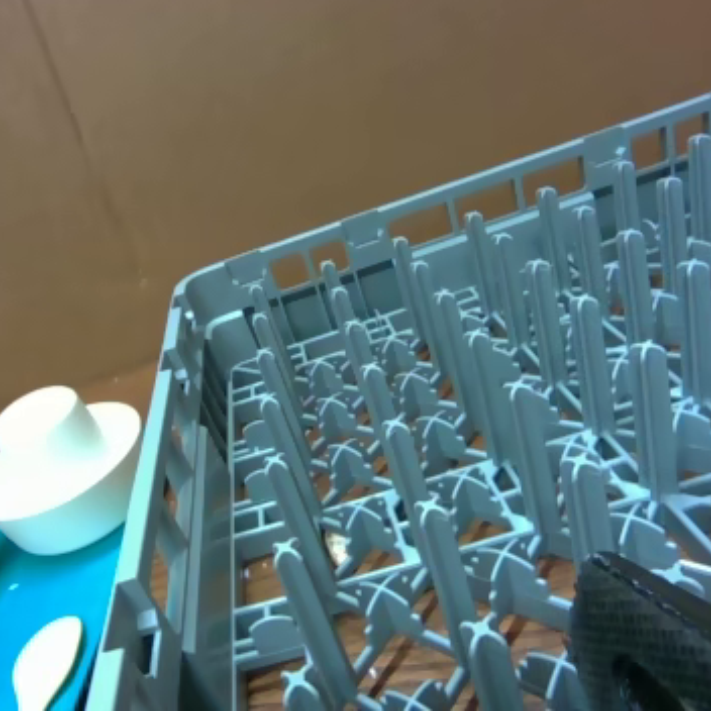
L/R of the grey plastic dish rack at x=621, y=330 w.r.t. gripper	right
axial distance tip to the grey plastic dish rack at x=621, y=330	31 centimetres
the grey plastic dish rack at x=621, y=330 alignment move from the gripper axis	right 23 centimetres and down 9 centimetres
